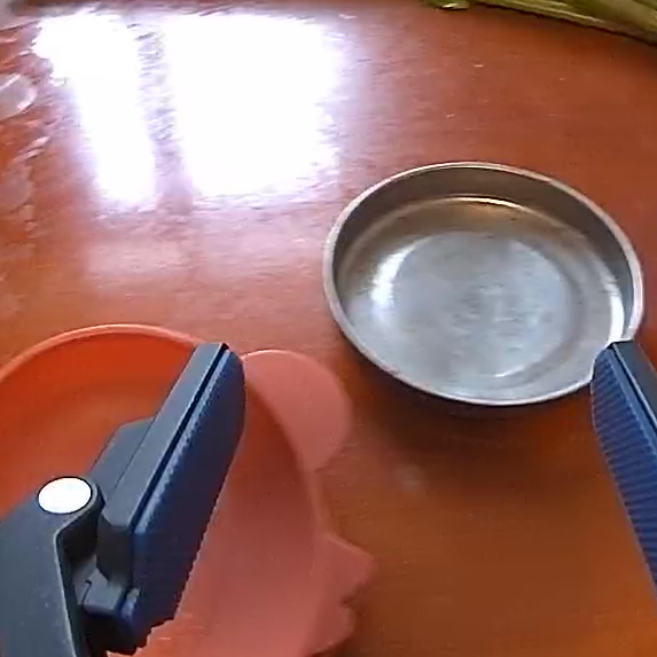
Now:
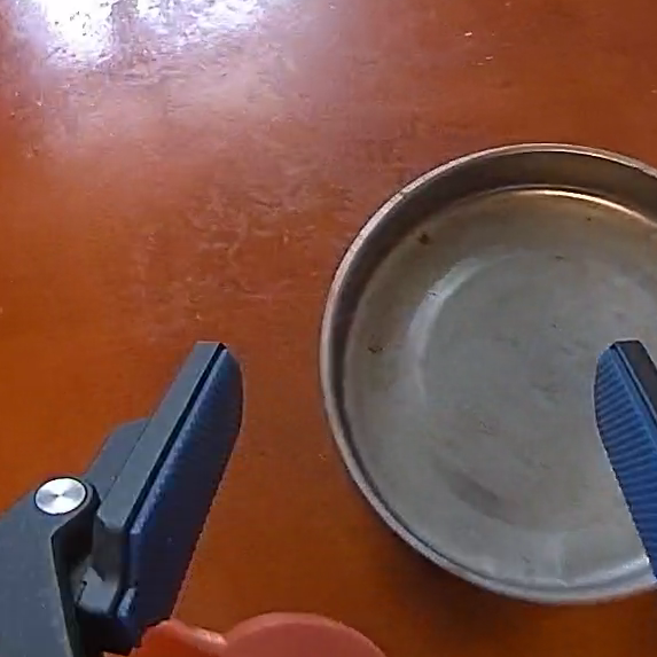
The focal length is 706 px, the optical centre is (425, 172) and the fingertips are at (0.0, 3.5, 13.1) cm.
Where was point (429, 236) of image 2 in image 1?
[397, 219]
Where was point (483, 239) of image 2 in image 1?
[436, 223]
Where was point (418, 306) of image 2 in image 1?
[387, 256]
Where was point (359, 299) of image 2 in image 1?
[346, 251]
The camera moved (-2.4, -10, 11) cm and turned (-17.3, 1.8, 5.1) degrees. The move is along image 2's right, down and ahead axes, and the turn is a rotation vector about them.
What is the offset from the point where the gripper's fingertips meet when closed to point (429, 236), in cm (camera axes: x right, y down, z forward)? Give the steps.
Same point in image 1: (397, 219)
Lens distortion: small
Corrected for the turn = (397, 219) rotated by (17.3, -1.8, -5.1) degrees = (368, 6)
Disparity in y = 6 − 236 = -230 px
Pixels from centre = 6 − 172 = -166 px
Depth = (focal length × move down − pixels from centre × move ahead) / disparity = (706 × (-10) − (-166) × 11) / (-230) = (-7060 − (-1826)) / (-230) = -5234 / (-230) = 22.8 cm
Right of the camera = (x − centre x) × depth / focal length = (429 − 425) × 22.8 / 706 = 0.1 cm
Down from the camera = (y − centre y) × depth / focal length = (236 − 172) × 22.8 / 706 = 2.1 cm
Offset = (right, down, depth) − fingertips = (0.1, 2.1, 22.8) − (0.0, 3.5, 13.1) = (0.1, -1.4, 9.7) cm
Would closing now pinch that exact spot? no
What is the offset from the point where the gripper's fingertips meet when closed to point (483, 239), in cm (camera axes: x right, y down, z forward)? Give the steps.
Same point in image 1: (436, 223)
Lens distortion: small
Corrected for the turn = (436, 223) rotated by (17.3, -1.8, -5.1) degrees = (409, 7)
Disparity in y = 7 − 239 = -232 px
Pixels from centre = 7 − 172 = -165 px
Depth = (focal length × move down − pixels from centre × move ahead) / disparity = (706 × (-10) − (-165) × 11) / (-232) = (-7060 − (-1815)) / (-232) = -5245 / (-232) = 22.6 cm
Right of the camera = (x − centre x) × depth / focal length = (483 − 425) × 22.6 / 706 = 1.9 cm
Down from the camera = (y − centre y) × depth / focal length = (239 − 172) × 22.6 / 706 = 2.1 cm
Offset = (right, down, depth) − fingertips = (1.9, 2.1, 22.6) − (0.0, 3.5, 13.1) = (1.9, -1.4, 9.5) cm
Would closing now pinch that exact spot? no
